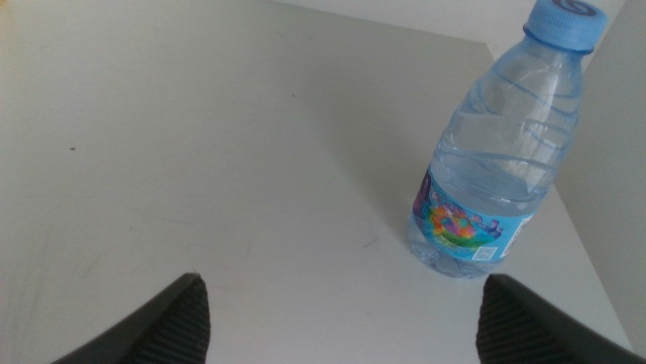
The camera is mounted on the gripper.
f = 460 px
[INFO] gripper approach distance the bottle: 12 cm
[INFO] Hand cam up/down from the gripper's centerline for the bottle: up
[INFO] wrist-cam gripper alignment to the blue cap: right: 10 cm; up: 7 cm
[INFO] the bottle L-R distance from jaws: right: 8 cm
